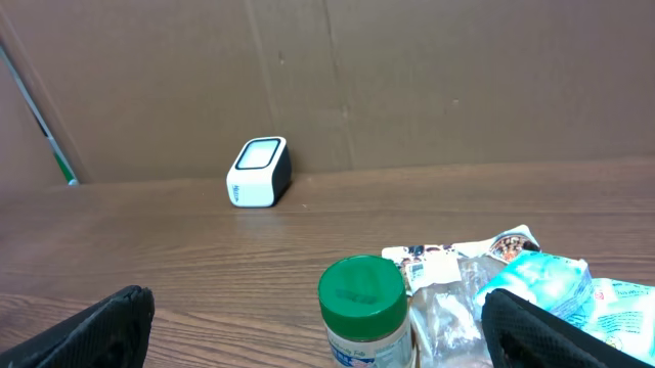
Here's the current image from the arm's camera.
### gripper to the green lid: go left or go right?
A. right B. left
A.

### what's the forward distance to the teal packet seen at (547, 279) from the fingertips along the tool axis
A. 11.5 centimeters B. 21.8 centimeters
A.

### How far to the side of the end effector does the teal packet seen at (547, 279) lie?
A. right by 15.9 centimeters B. left by 15.9 centimeters
A.

